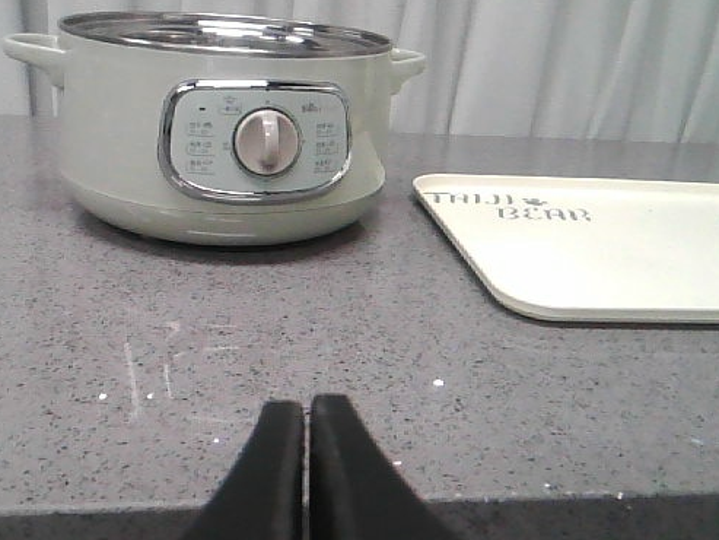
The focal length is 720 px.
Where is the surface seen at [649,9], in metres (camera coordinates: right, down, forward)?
(0.342, -0.309, 0.886)

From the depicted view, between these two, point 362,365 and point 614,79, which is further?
point 614,79

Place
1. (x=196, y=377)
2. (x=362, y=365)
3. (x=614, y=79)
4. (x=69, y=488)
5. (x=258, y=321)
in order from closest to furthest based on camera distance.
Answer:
1. (x=69, y=488)
2. (x=196, y=377)
3. (x=362, y=365)
4. (x=258, y=321)
5. (x=614, y=79)

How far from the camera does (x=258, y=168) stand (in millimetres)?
428

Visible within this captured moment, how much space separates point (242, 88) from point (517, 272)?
0.218 m

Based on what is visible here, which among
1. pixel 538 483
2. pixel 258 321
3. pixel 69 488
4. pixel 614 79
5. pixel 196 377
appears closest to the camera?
pixel 69 488

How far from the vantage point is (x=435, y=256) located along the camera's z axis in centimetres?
51.5

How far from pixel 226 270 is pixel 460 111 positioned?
52.7 cm

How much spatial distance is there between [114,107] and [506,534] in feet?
1.057

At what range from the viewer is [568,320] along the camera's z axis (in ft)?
1.418

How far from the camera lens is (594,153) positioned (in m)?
0.869

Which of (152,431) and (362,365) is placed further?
(362,365)

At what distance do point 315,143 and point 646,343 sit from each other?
0.224 meters

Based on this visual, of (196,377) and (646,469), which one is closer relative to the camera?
(646,469)

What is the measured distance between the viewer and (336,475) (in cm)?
9.0

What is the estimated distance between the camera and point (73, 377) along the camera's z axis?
1.078ft

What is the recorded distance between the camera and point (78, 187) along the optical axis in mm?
469

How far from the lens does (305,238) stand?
1.627 ft

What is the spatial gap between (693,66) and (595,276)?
57.5 centimetres

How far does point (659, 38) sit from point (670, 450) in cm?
73.9

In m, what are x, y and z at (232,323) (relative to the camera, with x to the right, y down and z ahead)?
(-0.070, 0.030, 0.393)

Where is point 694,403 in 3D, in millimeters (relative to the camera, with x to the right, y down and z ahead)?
(163, 65, 368)

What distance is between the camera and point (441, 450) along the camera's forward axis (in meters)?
0.312
